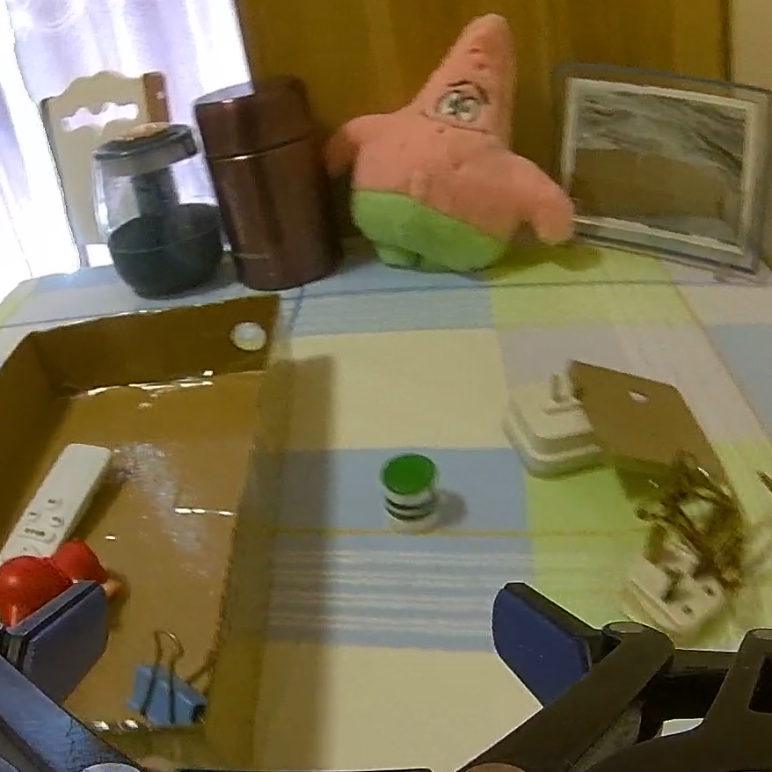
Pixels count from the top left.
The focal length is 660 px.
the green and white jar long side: 44 mm
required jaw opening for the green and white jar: 29 mm
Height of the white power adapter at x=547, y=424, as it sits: 35 mm
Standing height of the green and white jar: 30 mm
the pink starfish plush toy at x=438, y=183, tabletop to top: 204 mm
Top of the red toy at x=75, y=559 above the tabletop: 32 mm
